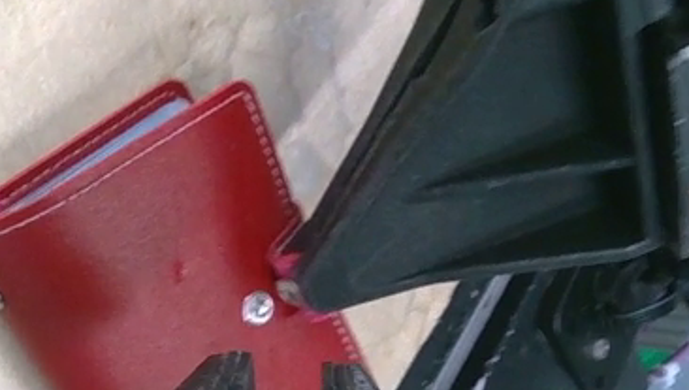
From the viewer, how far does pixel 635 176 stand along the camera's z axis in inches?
6.73

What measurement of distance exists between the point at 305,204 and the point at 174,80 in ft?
0.203

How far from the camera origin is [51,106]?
192 mm

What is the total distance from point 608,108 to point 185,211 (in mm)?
96

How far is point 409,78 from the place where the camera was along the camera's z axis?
179mm

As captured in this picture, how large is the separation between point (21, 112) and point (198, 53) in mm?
54

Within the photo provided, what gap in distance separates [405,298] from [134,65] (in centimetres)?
13.2

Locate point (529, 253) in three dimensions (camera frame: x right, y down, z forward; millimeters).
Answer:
(42, 13, 183)

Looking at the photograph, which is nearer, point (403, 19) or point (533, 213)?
point (533, 213)

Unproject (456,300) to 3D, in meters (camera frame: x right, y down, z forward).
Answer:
(0.044, 0.041, 0.317)

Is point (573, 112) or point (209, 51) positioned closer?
point (573, 112)

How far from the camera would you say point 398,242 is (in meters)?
0.185

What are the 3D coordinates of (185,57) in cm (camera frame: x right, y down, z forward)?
(-4.3, -3.7, 22.0)

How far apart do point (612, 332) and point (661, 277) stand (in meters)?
0.038

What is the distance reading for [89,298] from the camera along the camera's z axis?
0.176m

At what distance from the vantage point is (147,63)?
211 millimetres

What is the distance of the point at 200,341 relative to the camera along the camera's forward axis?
19.3 cm

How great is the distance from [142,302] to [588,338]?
244 mm

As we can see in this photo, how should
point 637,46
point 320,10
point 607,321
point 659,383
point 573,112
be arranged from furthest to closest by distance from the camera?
point 659,383 > point 607,321 > point 320,10 > point 573,112 > point 637,46

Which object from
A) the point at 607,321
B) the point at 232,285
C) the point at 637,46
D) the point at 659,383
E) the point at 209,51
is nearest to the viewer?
the point at 637,46

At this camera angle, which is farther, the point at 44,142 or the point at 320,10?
the point at 320,10

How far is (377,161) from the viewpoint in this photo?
0.175 m

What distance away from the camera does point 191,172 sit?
0.188 m
